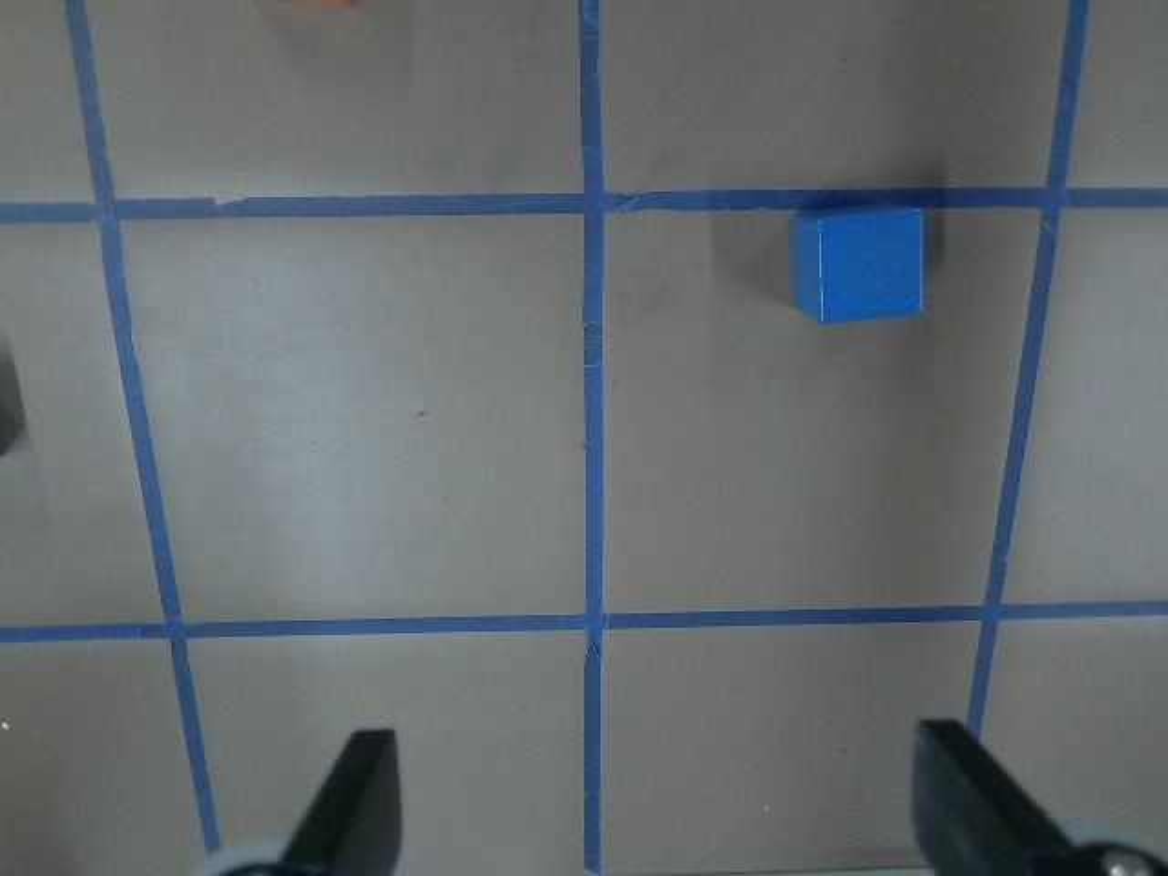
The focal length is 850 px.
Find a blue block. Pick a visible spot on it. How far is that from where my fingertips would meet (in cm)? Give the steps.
Where the fingertips would meet: pixel (650, 743), depth ≈ 16.0 cm
Blue block: pixel (858, 260), depth ≈ 39.2 cm
Forward = object depth − fingertip depth = 39.2 − 16.0 = 23.2 cm
Right of the fingertips ≈ 11.3 cm
Down from the fingertips ≈ -14.0 cm
Straight-line distance = √(forward² + right² + down²) = √(23.2² + 11.3² + (-14.0)²) = 29.4 cm
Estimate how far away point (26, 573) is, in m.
0.483
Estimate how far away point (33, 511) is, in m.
0.472
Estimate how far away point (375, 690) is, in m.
0.511
